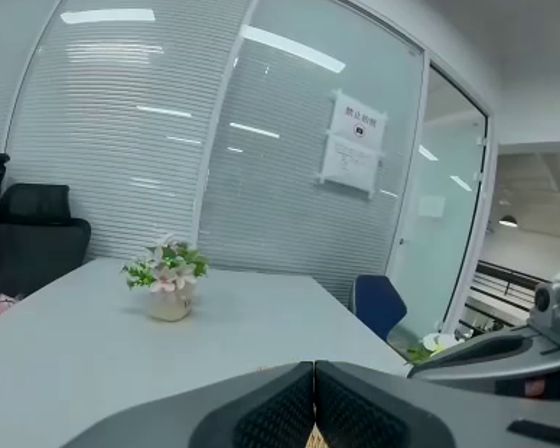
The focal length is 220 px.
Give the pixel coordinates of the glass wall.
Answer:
(140, 109)

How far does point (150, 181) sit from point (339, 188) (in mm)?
878

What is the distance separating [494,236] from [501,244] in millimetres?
262

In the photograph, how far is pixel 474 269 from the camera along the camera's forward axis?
1440 millimetres

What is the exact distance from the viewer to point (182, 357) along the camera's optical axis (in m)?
0.366

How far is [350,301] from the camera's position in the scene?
0.934m

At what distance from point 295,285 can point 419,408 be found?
2.920 feet

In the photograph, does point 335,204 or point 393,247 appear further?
point 393,247

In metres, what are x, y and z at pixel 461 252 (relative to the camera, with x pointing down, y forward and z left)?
(0.202, 1.516, -1.576)

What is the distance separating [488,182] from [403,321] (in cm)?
157.6

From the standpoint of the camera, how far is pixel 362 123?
1.083m

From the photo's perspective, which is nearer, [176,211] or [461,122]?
[176,211]

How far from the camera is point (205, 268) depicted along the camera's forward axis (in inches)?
22.23

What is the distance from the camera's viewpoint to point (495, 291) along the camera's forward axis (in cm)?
143.4

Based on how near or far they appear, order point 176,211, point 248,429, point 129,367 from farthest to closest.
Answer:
1. point 176,211
2. point 129,367
3. point 248,429

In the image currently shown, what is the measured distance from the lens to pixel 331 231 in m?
1.114

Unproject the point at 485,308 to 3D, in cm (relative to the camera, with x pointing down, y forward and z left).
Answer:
(76.9, 146.9, -199.7)

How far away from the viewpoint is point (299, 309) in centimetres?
66.9
